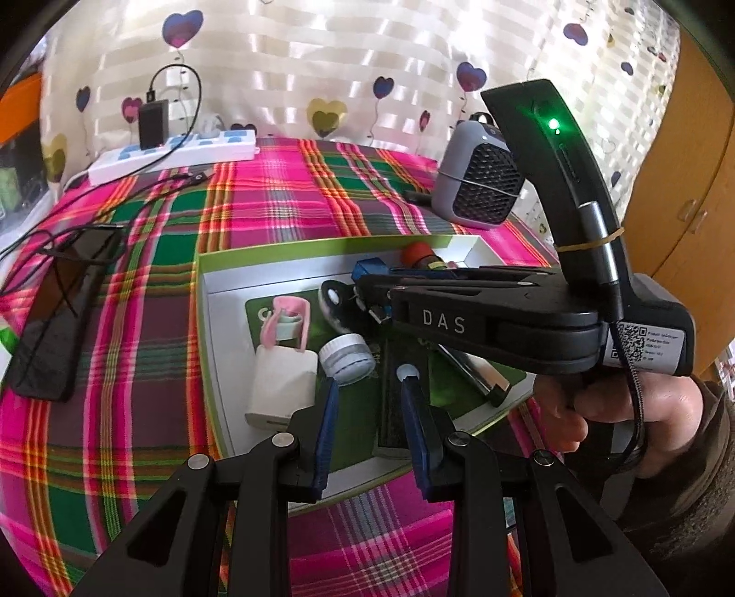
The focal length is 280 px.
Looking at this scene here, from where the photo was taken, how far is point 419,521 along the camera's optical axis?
116mm

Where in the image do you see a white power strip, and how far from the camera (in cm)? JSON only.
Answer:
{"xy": [175, 154], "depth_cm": 25.8}

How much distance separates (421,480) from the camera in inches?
2.74

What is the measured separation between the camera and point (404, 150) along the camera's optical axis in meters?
0.49

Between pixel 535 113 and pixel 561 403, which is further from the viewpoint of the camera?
pixel 561 403

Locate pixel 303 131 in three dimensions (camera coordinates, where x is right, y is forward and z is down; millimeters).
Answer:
(-107, 401, -306)

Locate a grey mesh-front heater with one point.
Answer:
[482, 179]

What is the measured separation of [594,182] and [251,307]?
18.6cm

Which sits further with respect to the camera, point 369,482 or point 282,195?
point 282,195

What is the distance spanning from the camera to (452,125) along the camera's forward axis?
1.537 ft

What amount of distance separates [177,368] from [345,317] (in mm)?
105

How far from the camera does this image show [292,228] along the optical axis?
23.5 centimetres

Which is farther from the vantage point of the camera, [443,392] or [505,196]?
[505,196]

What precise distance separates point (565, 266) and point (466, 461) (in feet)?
0.22

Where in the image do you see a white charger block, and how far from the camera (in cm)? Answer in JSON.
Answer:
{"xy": [285, 386], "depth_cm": 12.5}

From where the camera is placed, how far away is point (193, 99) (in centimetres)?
27.7

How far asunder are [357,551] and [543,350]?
0.398ft

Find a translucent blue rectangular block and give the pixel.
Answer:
[370, 269]

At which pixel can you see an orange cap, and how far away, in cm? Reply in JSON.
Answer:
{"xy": [420, 255], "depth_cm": 20.8}

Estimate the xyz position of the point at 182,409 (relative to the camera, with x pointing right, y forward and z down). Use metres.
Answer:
(-0.097, 0.119, 0.051)

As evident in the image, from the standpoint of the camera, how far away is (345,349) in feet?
0.47

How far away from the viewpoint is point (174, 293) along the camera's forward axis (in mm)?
161

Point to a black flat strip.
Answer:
[394,413]
